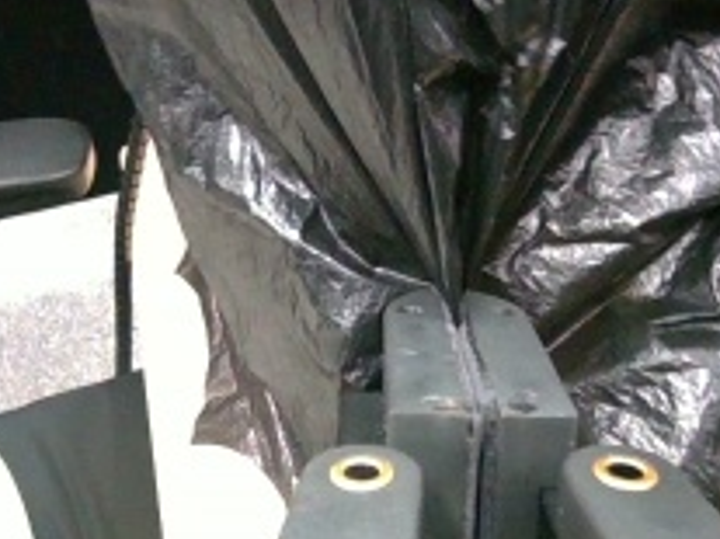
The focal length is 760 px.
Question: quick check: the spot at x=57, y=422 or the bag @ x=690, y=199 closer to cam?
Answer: Between the spot at x=57, y=422 and the bag @ x=690, y=199, the one that comes first in depth is the bag @ x=690, y=199.

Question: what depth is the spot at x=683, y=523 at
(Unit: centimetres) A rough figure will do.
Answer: The z-distance from the camera to the spot at x=683, y=523 is 7 centimetres.

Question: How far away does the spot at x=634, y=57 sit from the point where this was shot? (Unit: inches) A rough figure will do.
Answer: In this image, the depth of the spot at x=634, y=57 is roughly 4 inches.

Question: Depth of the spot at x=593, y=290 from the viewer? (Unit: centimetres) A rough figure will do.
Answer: The spot at x=593, y=290 lies at roughly 12 centimetres from the camera.

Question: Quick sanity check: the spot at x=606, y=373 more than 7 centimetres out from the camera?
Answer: Yes.

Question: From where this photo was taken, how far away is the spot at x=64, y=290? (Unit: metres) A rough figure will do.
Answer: The camera is separated from the spot at x=64, y=290 by 1.46 metres.

